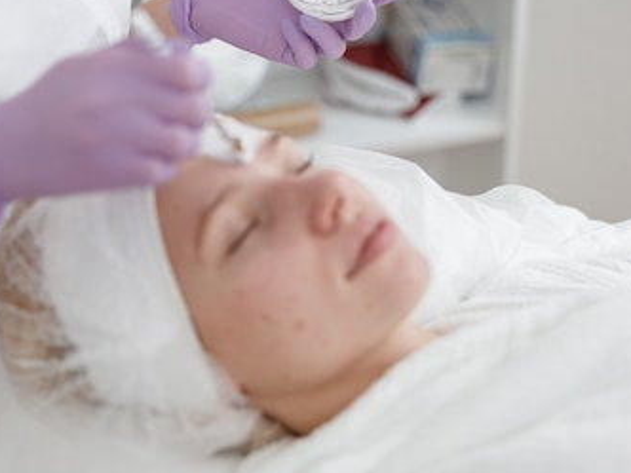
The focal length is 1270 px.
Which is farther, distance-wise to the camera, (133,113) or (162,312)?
(162,312)

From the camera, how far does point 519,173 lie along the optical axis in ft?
8.66

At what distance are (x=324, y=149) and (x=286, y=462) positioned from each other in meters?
0.44

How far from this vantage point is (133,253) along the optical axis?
1.08 metres

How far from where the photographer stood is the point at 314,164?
1.30m

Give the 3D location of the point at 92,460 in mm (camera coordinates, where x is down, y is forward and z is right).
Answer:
(202, 1155, -201)

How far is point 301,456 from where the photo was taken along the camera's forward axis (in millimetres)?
1089

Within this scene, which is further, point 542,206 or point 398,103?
point 398,103

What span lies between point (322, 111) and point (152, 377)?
1.39 m

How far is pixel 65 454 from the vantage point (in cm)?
117

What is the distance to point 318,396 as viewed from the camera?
1.16 metres

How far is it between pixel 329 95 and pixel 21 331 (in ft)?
4.65

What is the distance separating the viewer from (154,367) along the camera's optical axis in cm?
109

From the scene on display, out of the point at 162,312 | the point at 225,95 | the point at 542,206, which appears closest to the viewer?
the point at 162,312

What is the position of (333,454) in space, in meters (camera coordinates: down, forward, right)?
(0.19, 1.09, 0.02)

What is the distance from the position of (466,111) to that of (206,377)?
1.43m

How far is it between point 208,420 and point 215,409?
0.04 feet

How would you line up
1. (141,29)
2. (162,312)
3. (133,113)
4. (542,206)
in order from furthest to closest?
(542,206) → (141,29) → (162,312) → (133,113)

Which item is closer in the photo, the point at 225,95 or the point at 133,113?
the point at 133,113

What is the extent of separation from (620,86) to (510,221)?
116 centimetres

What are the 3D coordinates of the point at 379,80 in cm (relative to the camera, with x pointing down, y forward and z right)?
(-29, 238, 12)

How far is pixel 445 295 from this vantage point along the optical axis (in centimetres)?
132

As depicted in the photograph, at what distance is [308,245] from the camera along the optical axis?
3.66ft
